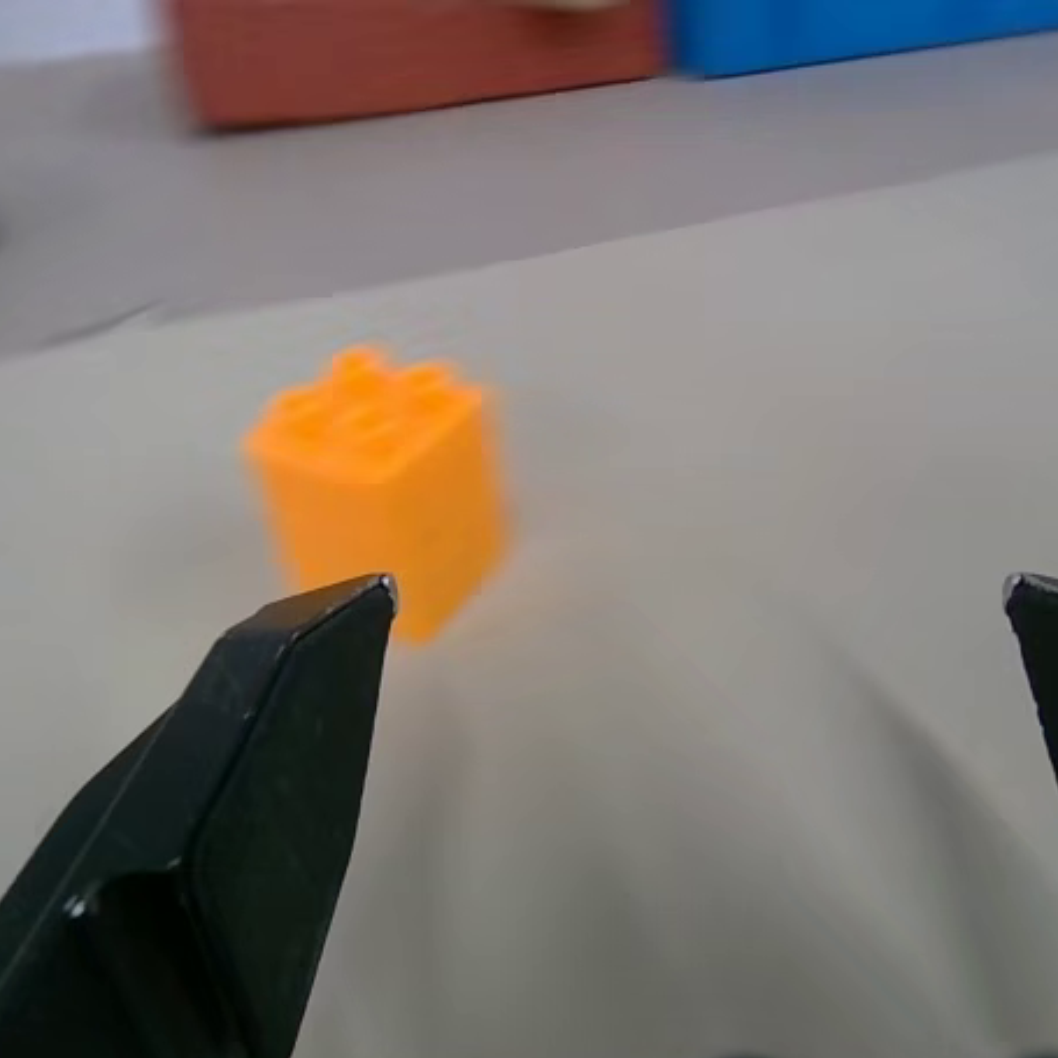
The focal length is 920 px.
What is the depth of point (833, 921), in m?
0.129
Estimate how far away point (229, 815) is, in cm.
6.3
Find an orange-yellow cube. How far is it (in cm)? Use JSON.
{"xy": [380, 475], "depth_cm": 15.4}
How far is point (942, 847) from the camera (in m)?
0.138
